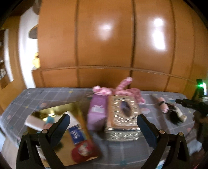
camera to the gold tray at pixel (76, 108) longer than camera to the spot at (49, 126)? yes
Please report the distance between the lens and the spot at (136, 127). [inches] around 7.9 inches
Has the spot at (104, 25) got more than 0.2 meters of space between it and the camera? yes
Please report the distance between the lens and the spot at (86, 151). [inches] around 7.3 inches
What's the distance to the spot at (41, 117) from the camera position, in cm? around 31.3 centimeters
